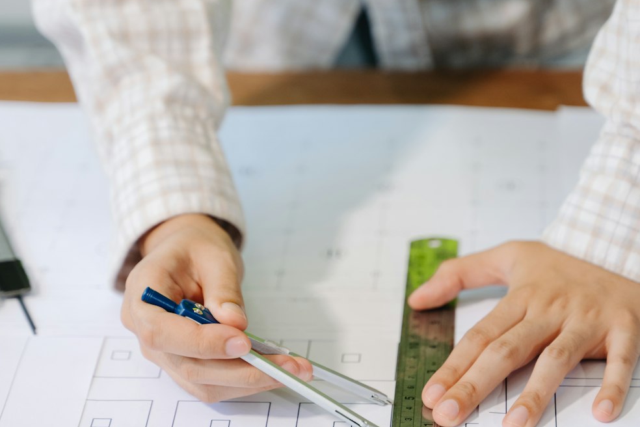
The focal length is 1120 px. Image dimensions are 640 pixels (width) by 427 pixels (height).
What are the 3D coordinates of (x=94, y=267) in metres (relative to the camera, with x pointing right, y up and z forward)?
(-0.18, -0.04, 0.92)

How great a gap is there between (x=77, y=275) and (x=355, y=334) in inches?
9.4

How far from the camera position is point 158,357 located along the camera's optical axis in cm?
77

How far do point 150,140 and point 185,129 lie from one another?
3 cm

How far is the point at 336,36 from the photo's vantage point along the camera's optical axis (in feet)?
4.04

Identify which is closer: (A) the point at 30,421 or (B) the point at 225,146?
(A) the point at 30,421

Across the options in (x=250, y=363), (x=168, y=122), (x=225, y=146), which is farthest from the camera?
(x=225, y=146)

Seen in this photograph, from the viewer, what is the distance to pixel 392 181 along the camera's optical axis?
1.01 meters

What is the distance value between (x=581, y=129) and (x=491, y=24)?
204 millimetres

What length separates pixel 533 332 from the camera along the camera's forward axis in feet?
2.52

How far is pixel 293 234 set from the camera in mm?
949

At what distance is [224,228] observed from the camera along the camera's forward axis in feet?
2.94

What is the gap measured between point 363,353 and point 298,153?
31cm

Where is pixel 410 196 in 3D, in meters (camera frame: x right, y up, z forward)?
(0.08, 0.01, 0.98)

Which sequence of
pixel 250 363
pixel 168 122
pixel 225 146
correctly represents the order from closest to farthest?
pixel 250 363
pixel 168 122
pixel 225 146

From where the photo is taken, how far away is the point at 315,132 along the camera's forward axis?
109 centimetres

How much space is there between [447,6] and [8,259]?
0.55 m

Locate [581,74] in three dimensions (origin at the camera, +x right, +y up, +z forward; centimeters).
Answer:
(27, 14, 115)

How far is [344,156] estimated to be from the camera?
1.05 m

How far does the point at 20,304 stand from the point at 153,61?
231mm

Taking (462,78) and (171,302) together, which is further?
(462,78)

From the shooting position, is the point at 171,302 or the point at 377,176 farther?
the point at 377,176

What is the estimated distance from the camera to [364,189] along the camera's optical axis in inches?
39.3
